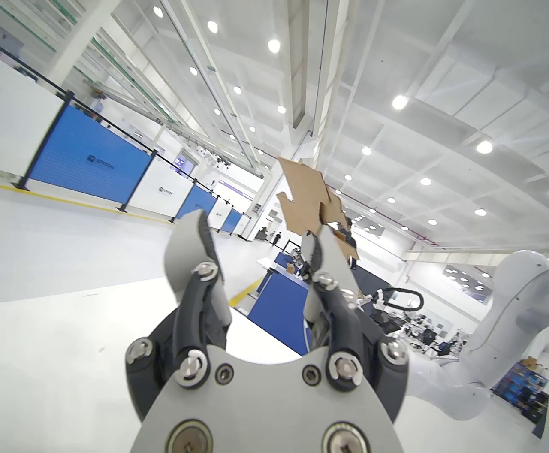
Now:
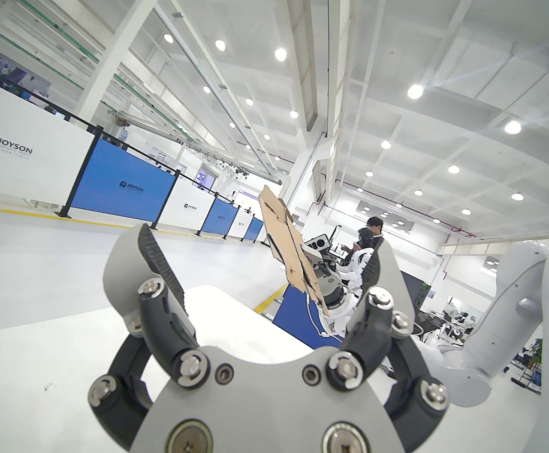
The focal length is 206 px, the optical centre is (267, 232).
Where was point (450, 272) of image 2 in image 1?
[412, 277]
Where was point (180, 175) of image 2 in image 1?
[157, 156]
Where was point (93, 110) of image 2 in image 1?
[65, 74]
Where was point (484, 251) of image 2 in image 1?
[444, 259]
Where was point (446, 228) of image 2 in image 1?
[413, 235]
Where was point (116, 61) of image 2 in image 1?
[95, 25]
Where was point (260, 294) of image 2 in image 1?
[234, 288]
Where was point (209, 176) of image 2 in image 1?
[189, 162]
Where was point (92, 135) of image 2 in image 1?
[61, 101]
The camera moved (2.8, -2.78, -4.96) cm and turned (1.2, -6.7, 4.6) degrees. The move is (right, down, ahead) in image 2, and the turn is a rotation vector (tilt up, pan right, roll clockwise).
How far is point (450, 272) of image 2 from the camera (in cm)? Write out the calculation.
In image 1: (412, 277)
Lens distortion: too large to triangulate
Estimated depth ≈ 597.9 cm
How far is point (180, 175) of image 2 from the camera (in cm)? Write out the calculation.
In image 1: (157, 156)
Lens distortion: small
With the camera's turn undone = (157, 156) rotated by (-1.2, 6.7, -4.6) degrees = (182, 172)
Parallax in y = 172 - 175 = -3 px, too small to triangulate
Estimated depth ≈ 388.0 cm
